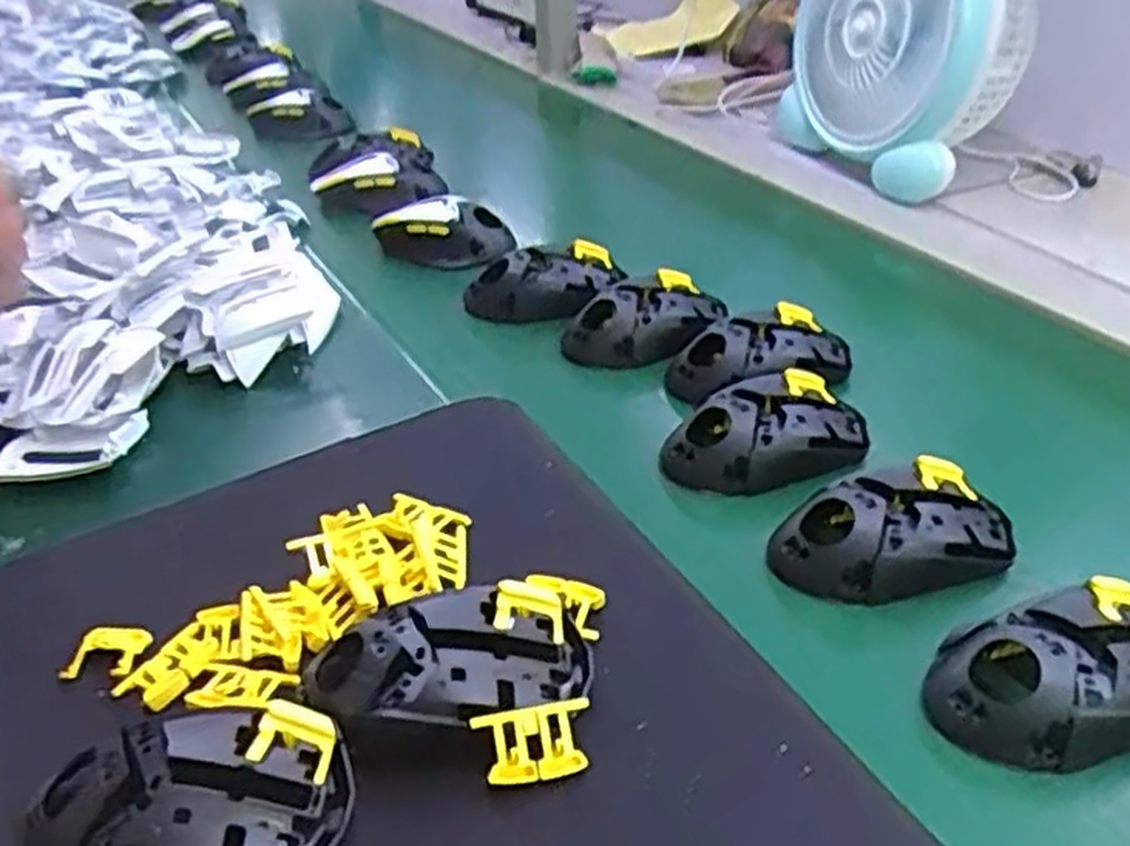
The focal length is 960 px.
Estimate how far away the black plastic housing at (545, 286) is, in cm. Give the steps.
Edges: (463, 301), (625, 273)
Physical size: about 11.9 cm
Apparent size = sqrt((625 - 463)^2 + (301 - 273)^2) = 164 px
Distance = focal length * physical size / apparent size = 960 * 11.9 / 164 = 69.7 cm
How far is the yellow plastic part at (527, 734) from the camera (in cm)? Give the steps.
Edges: (469, 726), (590, 704)
Physical size: about 4.6 cm
Apparent size = sqrt((590 - 469)^2 + (726 - 704)^2) = 123 px
Distance = focal length * physical size / apparent size = 960 * 4.6 / 123 = 35.9 cm
